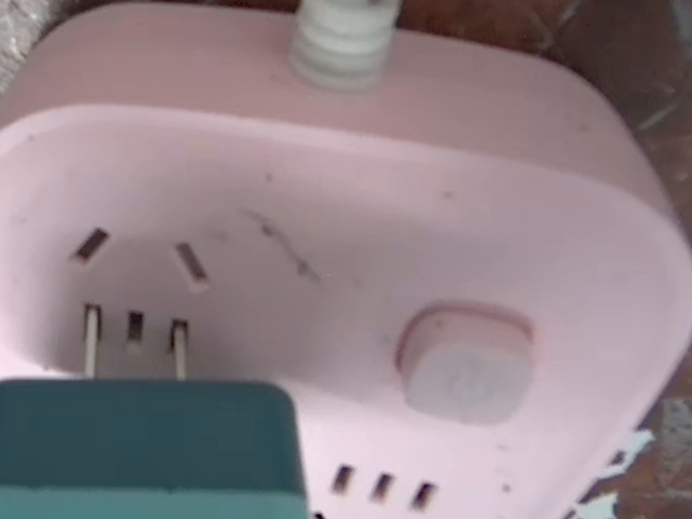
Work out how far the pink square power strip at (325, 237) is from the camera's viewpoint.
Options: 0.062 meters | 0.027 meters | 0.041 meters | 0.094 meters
0.094 meters
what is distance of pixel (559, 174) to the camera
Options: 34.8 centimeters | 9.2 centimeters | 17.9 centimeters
9.2 centimeters
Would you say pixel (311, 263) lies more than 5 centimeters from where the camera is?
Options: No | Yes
Yes
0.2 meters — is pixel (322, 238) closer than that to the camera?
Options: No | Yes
Yes
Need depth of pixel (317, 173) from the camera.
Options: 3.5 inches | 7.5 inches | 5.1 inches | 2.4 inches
3.5 inches
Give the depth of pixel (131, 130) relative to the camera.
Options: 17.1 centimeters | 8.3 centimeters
8.3 centimeters
